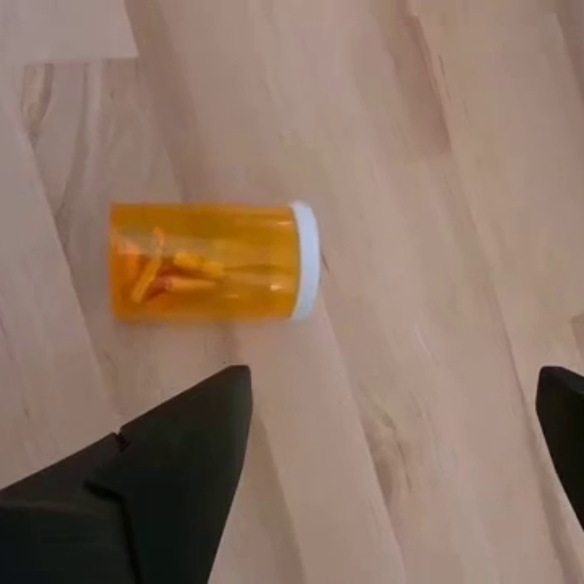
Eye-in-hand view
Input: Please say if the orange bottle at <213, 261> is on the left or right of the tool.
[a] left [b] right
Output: a
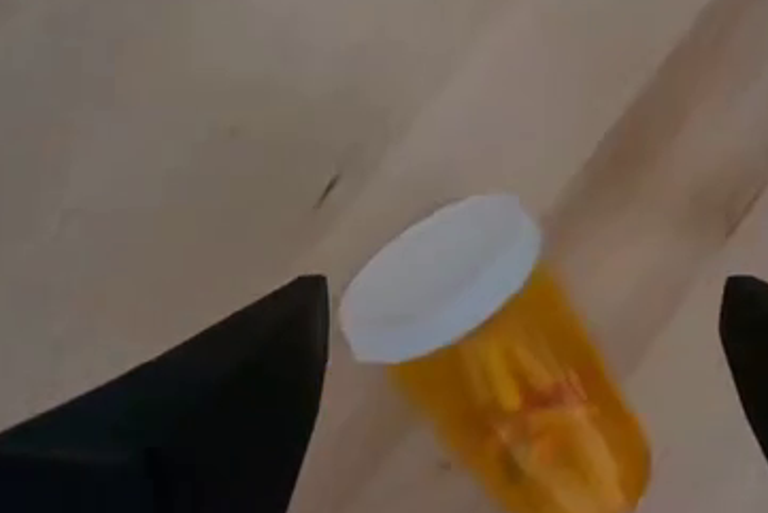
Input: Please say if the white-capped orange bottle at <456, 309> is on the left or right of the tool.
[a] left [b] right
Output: a
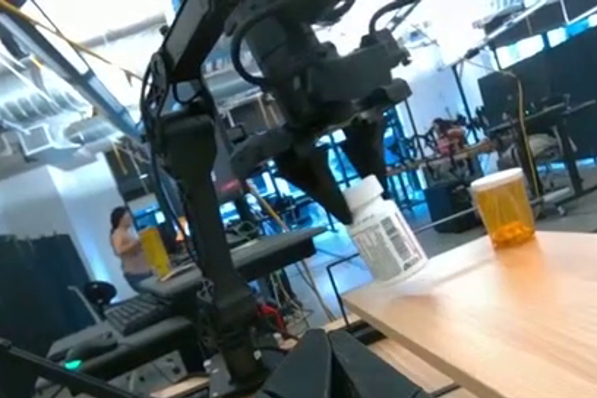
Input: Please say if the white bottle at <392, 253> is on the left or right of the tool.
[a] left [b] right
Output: b
